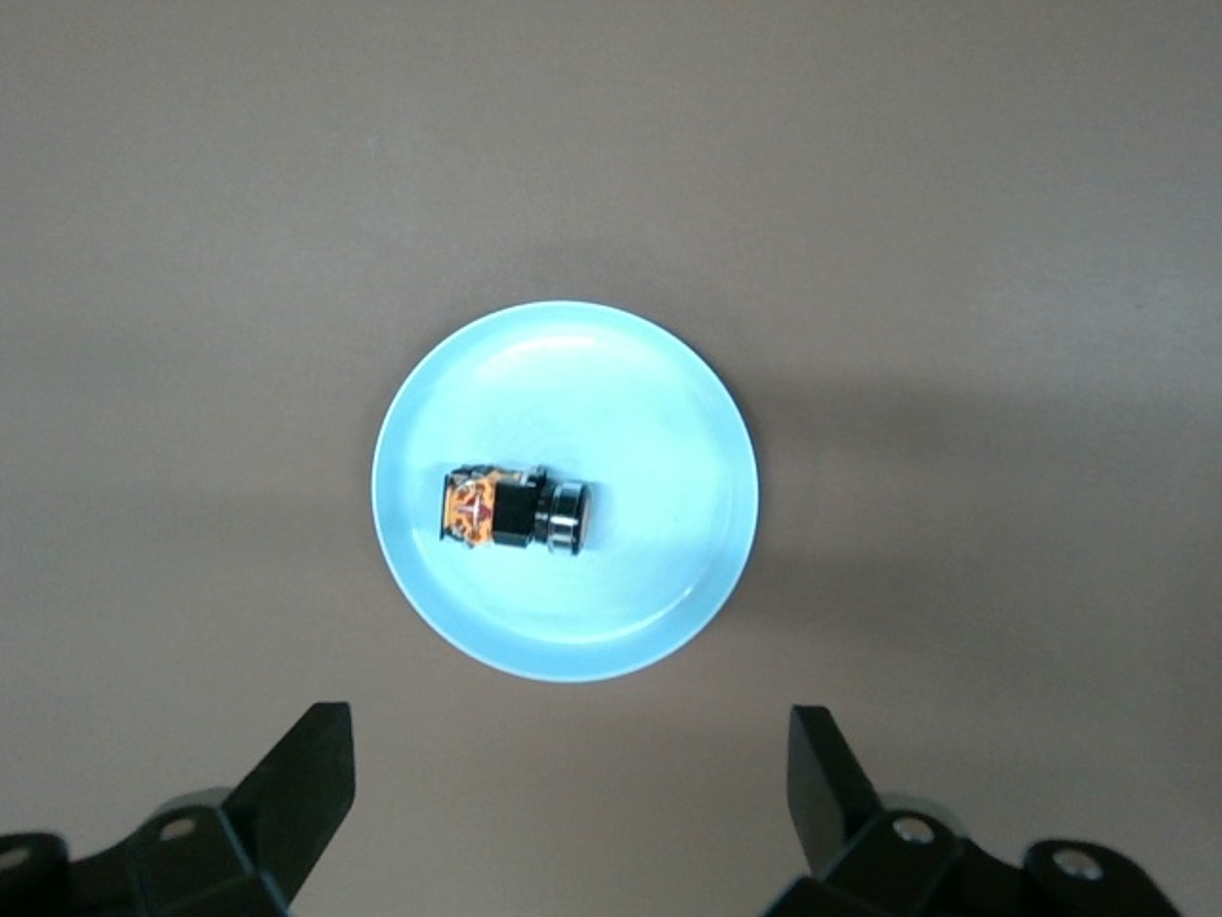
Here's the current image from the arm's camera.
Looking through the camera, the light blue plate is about 35.8 cm away.
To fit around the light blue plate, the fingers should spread 18.5 cm.
